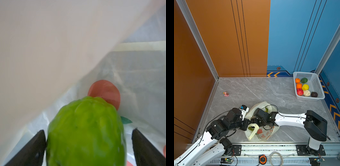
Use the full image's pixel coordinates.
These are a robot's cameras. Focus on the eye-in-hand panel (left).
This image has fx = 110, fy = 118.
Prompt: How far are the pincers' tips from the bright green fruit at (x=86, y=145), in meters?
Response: 0.022 meters

